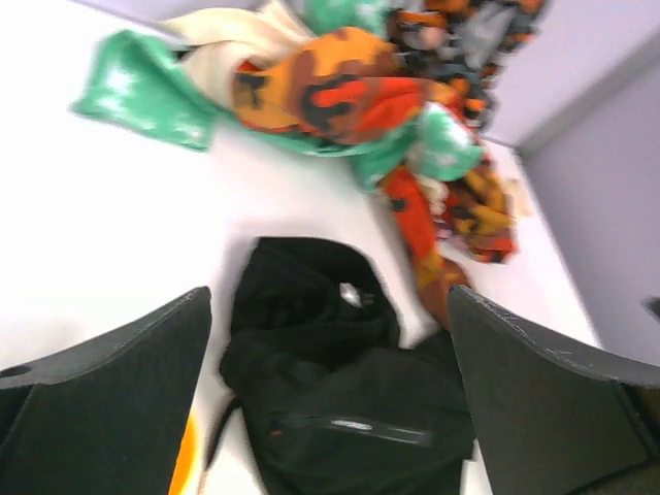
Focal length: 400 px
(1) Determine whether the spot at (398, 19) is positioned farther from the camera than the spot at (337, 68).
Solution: Yes.
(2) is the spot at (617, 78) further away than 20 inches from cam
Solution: Yes.
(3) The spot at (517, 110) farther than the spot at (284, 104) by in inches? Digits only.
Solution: 15.4
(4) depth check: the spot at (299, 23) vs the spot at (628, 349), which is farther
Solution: spot at (628, 349)
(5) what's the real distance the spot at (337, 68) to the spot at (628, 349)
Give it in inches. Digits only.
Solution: 28.3
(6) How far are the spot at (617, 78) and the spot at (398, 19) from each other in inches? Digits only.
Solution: 22.0
